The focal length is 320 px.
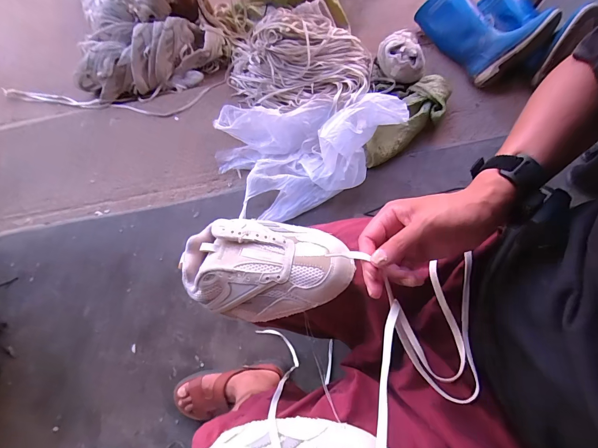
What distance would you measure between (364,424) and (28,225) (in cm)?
104.9

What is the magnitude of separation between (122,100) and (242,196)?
521 millimetres

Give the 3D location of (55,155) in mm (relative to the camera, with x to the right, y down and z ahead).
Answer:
(-740, -207, 970)

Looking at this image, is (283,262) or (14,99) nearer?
(283,262)

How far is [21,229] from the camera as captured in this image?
0.919 m

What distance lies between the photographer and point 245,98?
38.86 inches

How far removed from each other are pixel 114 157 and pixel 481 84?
3.595 ft

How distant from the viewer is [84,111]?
1.000m

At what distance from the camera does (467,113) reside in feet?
2.998

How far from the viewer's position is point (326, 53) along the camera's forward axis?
0.914 metres

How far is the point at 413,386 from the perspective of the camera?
1.249ft

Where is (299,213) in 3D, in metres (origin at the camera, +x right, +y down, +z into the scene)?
(0.001, -0.030, 0.877)

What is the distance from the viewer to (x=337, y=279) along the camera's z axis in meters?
0.377

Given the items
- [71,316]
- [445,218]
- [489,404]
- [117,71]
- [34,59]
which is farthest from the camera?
[34,59]

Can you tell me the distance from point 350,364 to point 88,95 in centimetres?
115.1

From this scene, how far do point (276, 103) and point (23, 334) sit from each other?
93.1 centimetres

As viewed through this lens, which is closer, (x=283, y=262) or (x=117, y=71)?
(x=283, y=262)

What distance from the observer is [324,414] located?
0.357 m

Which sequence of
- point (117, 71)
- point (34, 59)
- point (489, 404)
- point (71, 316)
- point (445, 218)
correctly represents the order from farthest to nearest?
point (34, 59) → point (117, 71) → point (71, 316) → point (489, 404) → point (445, 218)

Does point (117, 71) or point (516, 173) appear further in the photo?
point (117, 71)

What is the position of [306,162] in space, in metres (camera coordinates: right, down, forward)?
(0.022, -0.170, 0.889)

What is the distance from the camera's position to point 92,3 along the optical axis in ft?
3.301

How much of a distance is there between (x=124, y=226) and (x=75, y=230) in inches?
5.56
